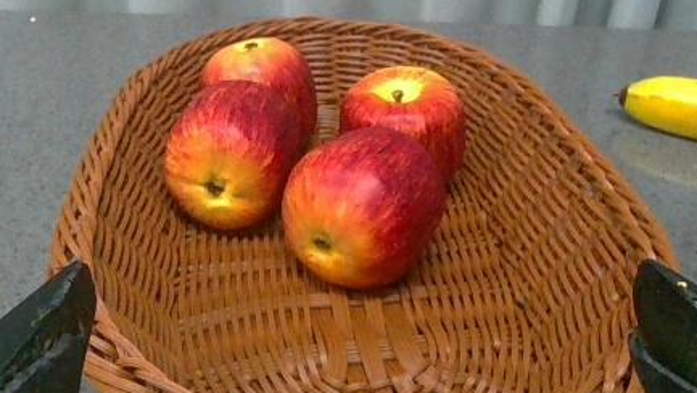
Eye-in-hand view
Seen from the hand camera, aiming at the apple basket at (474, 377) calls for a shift down.
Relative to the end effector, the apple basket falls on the right.
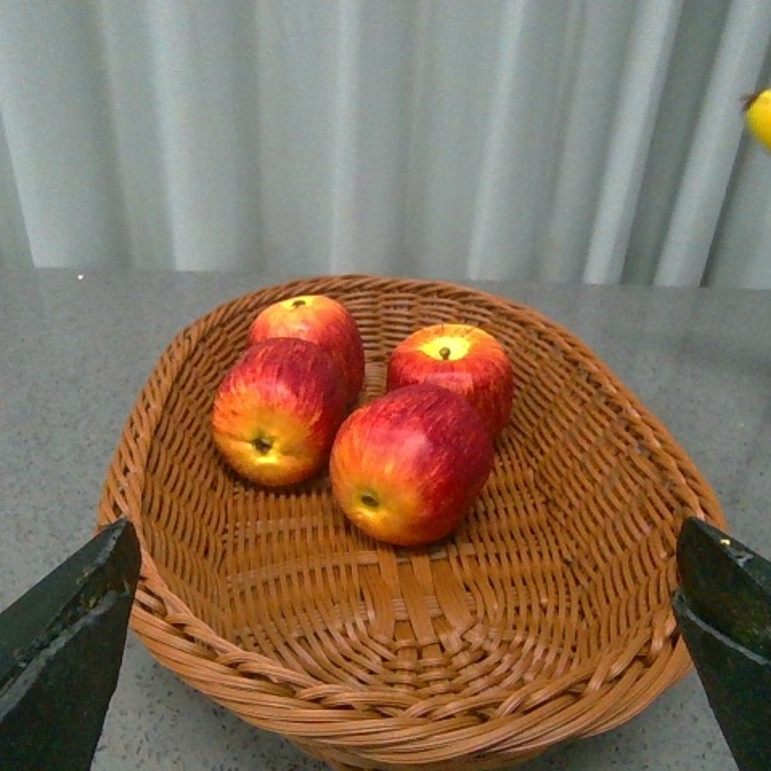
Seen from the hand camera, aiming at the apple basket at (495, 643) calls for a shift down.
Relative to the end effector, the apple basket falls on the right.
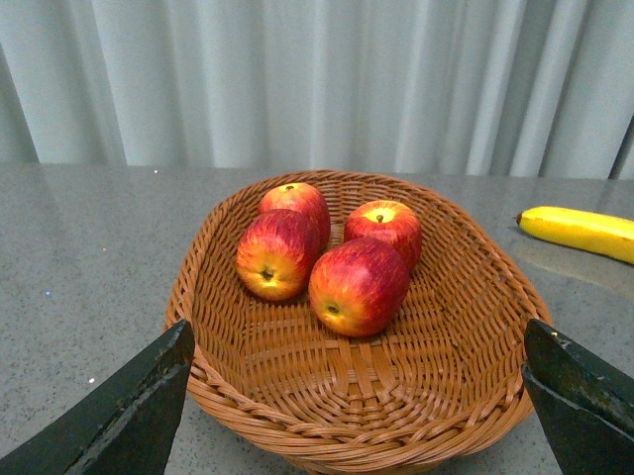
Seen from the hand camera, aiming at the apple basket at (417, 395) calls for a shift down.
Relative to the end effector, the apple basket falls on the right.
